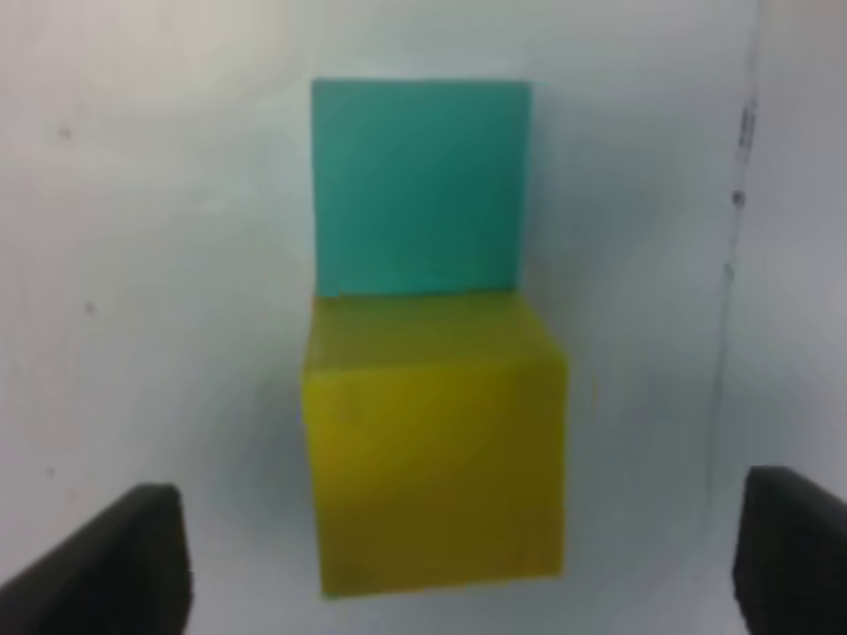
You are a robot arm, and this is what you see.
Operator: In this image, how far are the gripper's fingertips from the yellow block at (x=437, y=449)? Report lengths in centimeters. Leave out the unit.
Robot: 1.3
